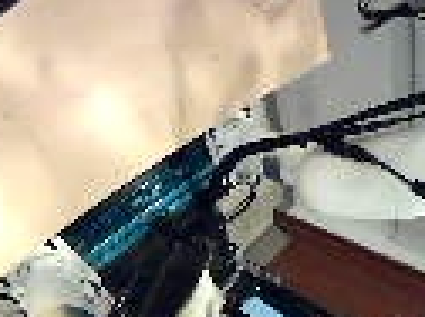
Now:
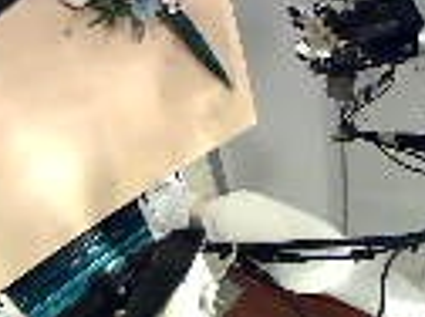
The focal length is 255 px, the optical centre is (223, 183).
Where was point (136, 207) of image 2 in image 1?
[202, 143]
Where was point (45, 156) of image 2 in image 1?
[104, 85]
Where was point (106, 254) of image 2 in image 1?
[170, 193]
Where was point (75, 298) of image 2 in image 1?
[133, 241]
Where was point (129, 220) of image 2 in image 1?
[195, 157]
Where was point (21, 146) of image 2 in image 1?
[76, 74]
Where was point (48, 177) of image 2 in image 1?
[108, 108]
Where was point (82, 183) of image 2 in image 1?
[145, 116]
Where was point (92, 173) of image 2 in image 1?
[156, 104]
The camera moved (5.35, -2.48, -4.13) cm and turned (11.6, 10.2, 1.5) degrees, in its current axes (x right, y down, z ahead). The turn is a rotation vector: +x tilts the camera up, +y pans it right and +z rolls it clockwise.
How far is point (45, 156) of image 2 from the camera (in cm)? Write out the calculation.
Match in image 1: (104, 85)
Lens distortion: too large to triangulate
Estimated depth ≈ 35.1 cm
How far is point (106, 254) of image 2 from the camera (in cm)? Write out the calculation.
Match in image 1: (170, 193)
Lens distortion: too large to triangulate
Estimated depth ≈ 50.0 cm
